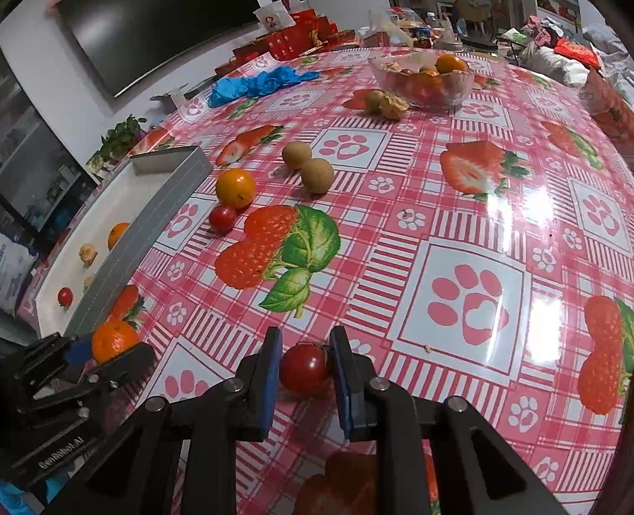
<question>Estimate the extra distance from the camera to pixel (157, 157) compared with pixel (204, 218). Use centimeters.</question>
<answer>Close to 7.5 centimeters.</answer>
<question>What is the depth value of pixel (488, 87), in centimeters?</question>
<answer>Around 25.9 centimeters.</answer>
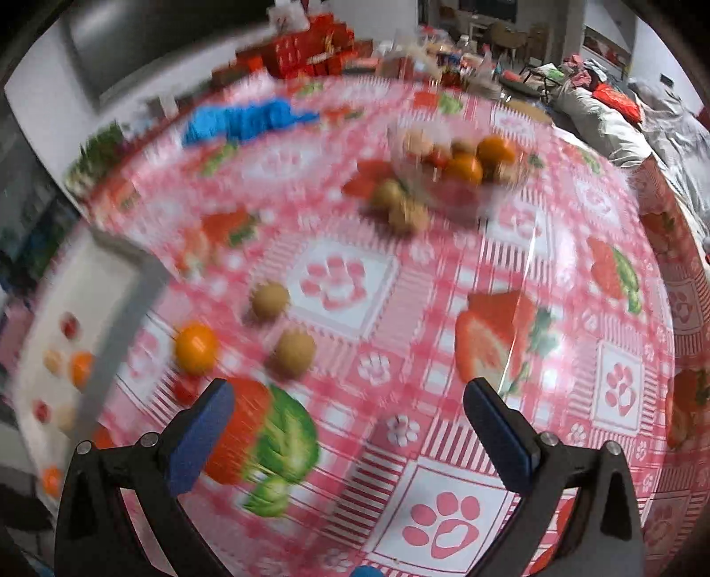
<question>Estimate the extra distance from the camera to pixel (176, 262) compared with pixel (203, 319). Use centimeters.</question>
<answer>Close to 3.1 centimeters.</answer>
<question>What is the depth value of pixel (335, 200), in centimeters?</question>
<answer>Around 23.2 centimeters.</answer>
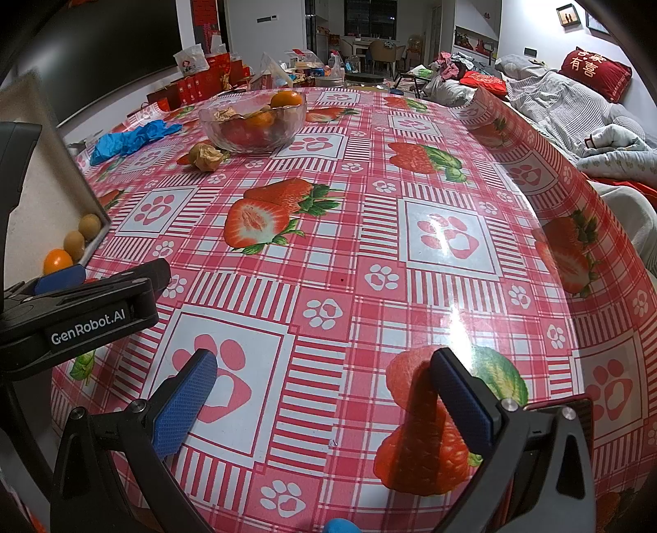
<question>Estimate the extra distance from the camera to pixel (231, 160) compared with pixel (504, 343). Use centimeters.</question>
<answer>Close to 12.6 centimeters.</answer>
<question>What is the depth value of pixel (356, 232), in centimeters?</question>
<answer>Around 16.5 centimeters.</answer>
